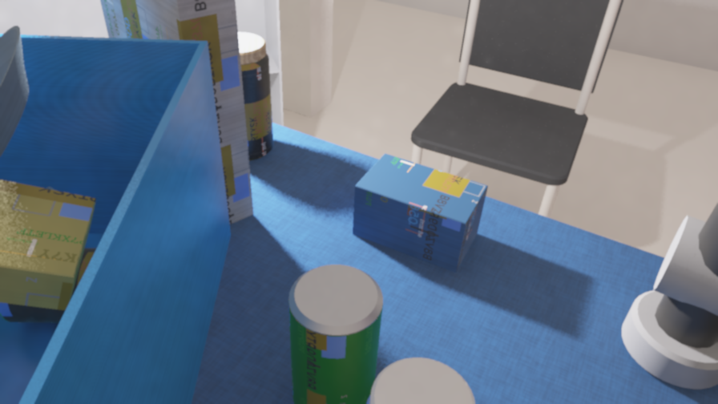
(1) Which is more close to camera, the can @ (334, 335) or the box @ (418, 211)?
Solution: can
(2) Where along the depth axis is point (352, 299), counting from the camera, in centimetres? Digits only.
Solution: 39.2
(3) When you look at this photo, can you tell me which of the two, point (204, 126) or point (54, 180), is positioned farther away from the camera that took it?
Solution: point (54, 180)
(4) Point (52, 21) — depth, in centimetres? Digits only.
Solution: 153.4
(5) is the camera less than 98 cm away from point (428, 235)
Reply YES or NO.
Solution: YES
